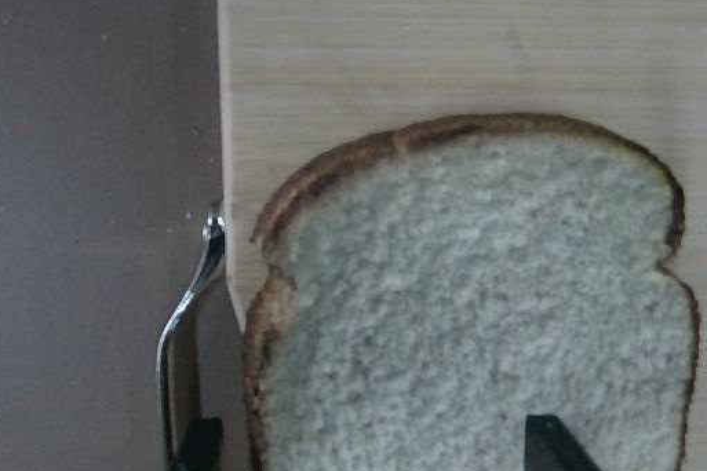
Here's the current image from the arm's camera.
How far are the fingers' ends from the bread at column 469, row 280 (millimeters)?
around 51 mm
